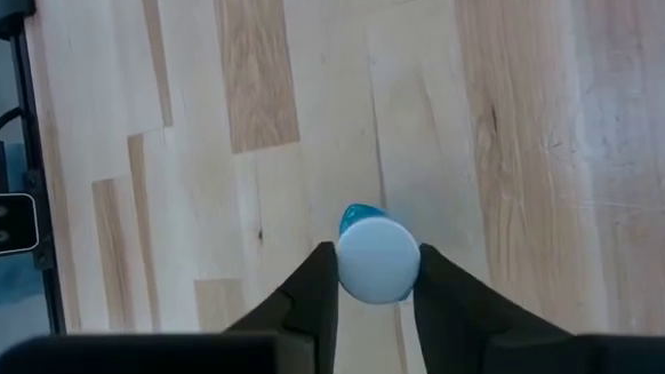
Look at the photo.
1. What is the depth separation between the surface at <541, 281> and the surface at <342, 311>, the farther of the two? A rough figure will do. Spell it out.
Four centimetres
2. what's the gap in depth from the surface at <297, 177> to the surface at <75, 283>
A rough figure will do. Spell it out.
Eight centimetres
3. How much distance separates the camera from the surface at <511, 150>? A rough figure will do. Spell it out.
Sixteen centimetres
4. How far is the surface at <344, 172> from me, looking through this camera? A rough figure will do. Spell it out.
Nineteen centimetres
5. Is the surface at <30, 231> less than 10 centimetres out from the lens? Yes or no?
No
